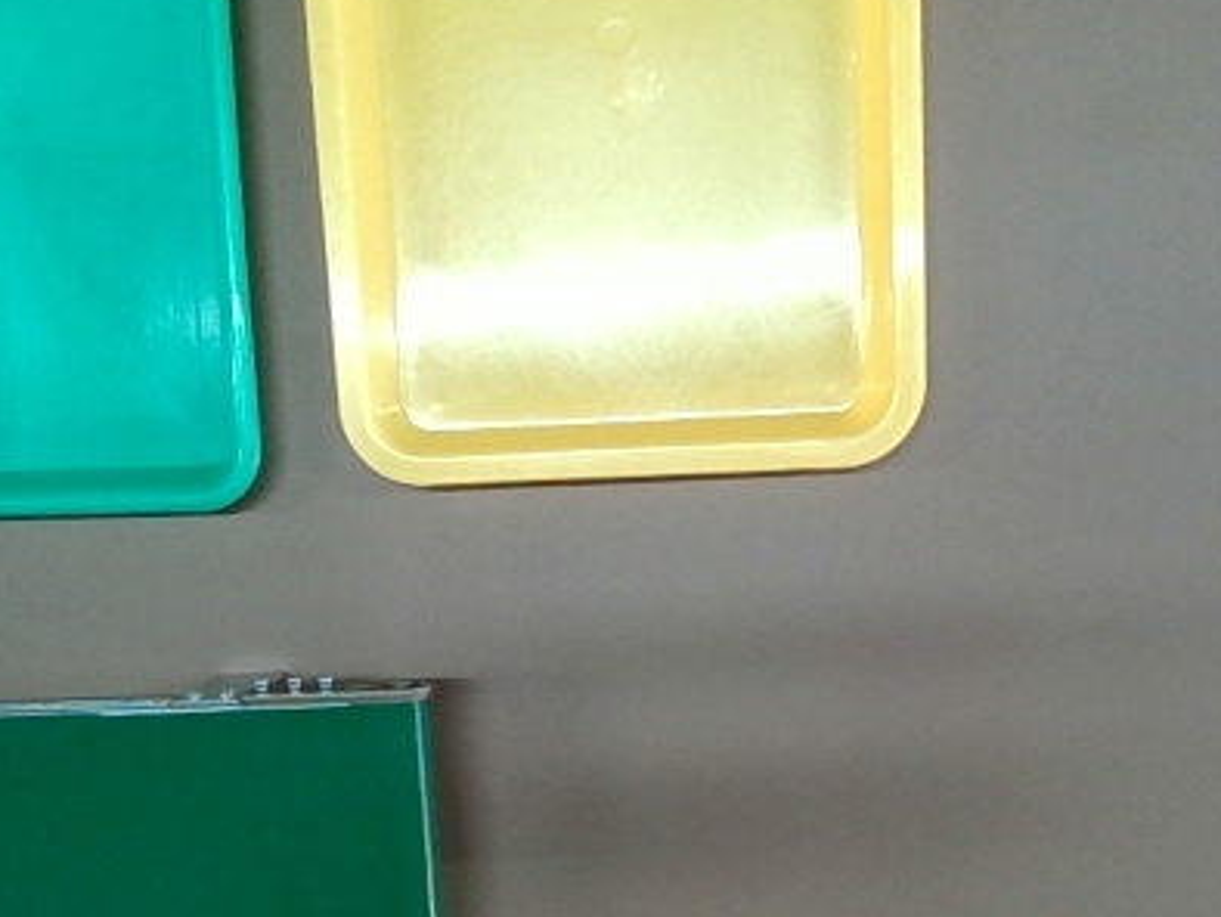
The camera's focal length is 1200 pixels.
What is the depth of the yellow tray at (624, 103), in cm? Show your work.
Actual size ~ 26.3 cm
Edges: (324, 183), (922, 176)
Apparent size = sqrt((922 - 324)**2 + (183 - 176)**2) = 598 px
Depth = focal length * actual size / apparent size = 1200 * 26.3 / 598 = 52.8 cm
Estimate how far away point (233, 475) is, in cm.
55.6
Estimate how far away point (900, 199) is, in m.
0.525
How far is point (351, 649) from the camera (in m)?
0.589
